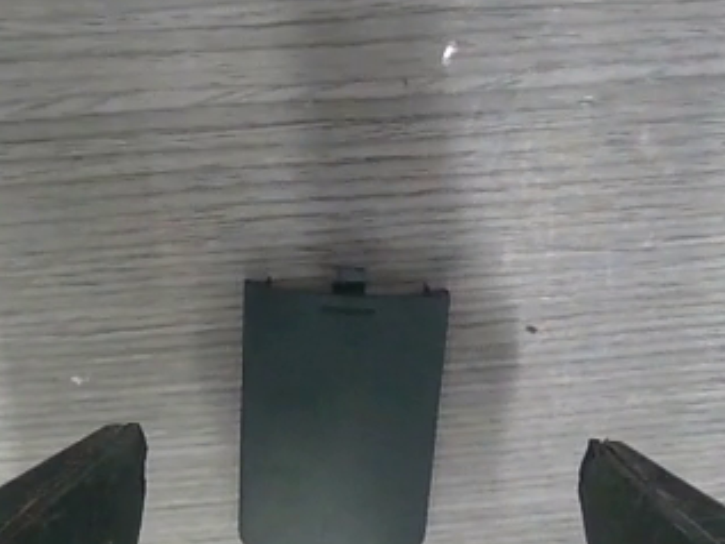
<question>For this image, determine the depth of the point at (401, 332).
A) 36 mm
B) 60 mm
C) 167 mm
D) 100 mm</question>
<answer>C</answer>
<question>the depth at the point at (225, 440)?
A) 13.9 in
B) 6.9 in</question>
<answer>B</answer>
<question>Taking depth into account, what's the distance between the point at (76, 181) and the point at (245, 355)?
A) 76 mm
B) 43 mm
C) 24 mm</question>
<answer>B</answer>
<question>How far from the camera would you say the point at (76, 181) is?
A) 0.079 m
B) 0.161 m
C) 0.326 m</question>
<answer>B</answer>
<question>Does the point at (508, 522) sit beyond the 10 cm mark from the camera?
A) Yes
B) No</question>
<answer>A</answer>
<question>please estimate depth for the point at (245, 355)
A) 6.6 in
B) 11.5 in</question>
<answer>A</answer>
